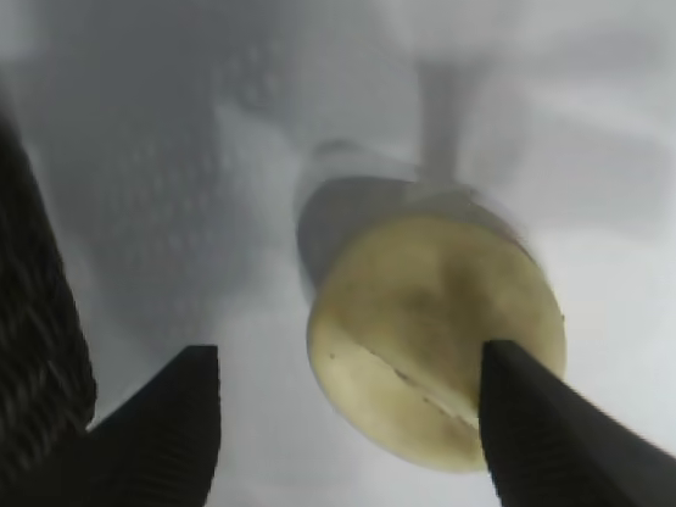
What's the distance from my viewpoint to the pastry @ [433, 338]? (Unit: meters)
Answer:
Approximately 0.145 meters.
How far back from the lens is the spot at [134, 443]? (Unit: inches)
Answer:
Around 3.5 inches.
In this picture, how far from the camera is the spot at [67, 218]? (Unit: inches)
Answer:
Looks like 8.0 inches.
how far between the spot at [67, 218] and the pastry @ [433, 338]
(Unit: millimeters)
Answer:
Roughly 128 millimeters.
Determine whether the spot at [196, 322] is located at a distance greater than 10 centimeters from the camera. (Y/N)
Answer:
Y.
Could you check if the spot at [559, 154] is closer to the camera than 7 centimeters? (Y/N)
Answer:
N.
